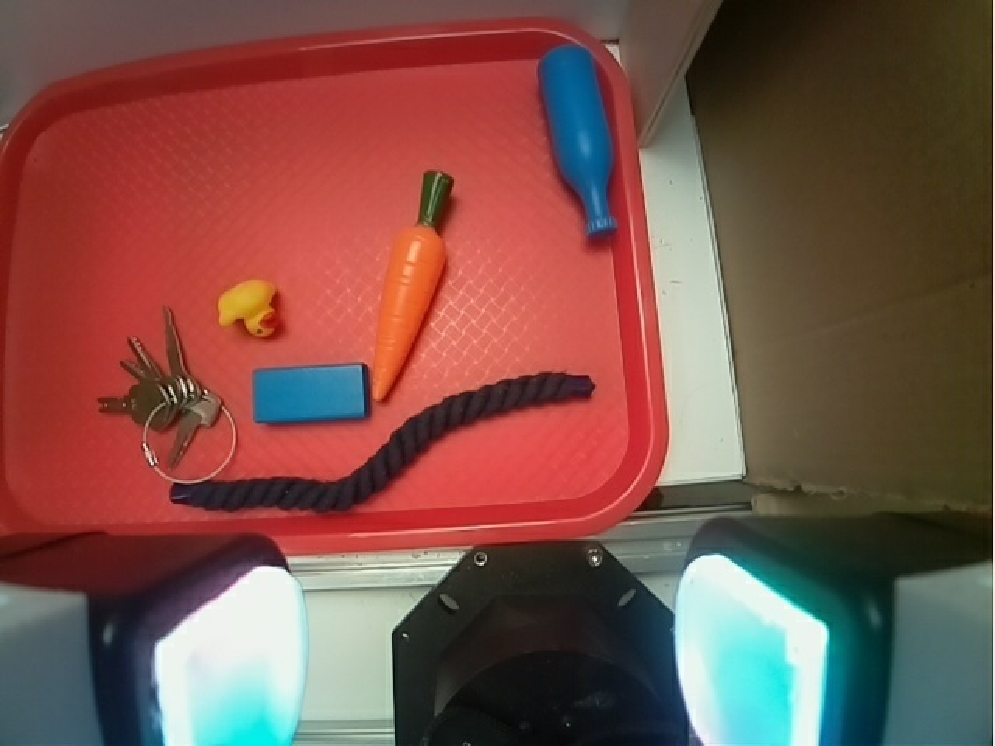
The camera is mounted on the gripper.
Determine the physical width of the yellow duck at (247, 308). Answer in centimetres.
3.0
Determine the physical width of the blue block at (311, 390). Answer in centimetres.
2.9
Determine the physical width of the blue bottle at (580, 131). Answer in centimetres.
3.2
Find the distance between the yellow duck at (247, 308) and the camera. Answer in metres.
0.268
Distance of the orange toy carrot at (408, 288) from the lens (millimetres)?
272
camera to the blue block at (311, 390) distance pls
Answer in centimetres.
27.5
